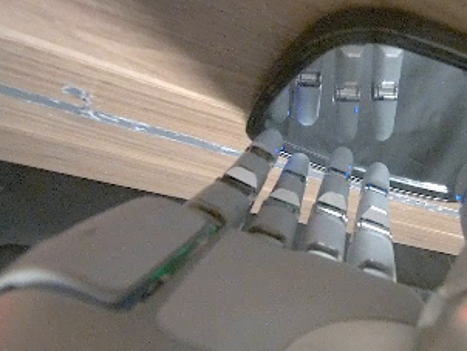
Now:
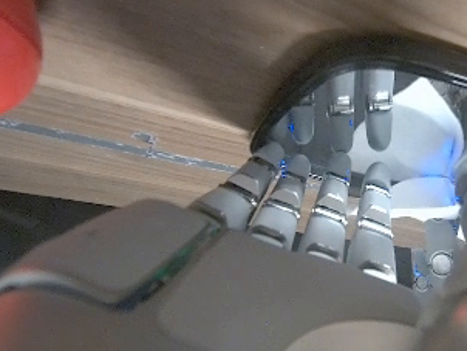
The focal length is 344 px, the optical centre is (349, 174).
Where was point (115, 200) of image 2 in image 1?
[81, 170]
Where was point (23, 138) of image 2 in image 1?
out of view
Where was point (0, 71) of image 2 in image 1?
out of view
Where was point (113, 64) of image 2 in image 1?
out of view
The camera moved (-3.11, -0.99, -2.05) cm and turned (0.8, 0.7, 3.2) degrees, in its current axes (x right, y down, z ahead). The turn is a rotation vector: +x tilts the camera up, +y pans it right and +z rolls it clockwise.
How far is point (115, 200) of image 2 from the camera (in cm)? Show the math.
Same point in image 1: (81, 170)
Lens distortion: small
Corrected for the turn = (81, 170) rotated by (-0.8, -0.7, -3.2) degrees = (74, 190)
Disparity in x = 74 - 115 = -41 px
Pixels from centre = 74 - 349 = -275 px
Depth = (focal length × move right - pixels from centre × move ahead) / disparity = (344 × (-3.11) - (-275) × (-2.05)) / (-41) = (-1069.84 - 563.75) / (-41) = -1633.59 / (-41) = 39.8 cm
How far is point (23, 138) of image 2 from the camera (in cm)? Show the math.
Same point in image 1: out of view, so can't triangulate
Depth by eye ≈ 23.1 cm
